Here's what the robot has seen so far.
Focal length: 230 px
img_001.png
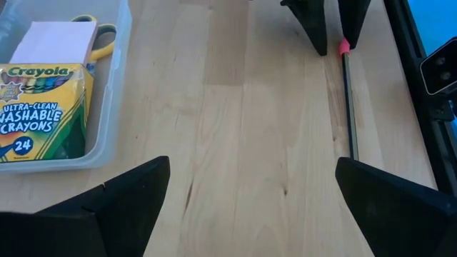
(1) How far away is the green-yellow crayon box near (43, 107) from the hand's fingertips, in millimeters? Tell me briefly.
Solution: Around 209 millimeters, I'd say.
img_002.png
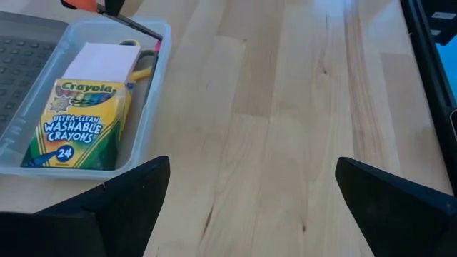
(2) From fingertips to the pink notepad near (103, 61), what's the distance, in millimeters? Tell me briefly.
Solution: Roughly 273 millimeters.
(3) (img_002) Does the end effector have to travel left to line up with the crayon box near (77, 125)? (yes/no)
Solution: yes
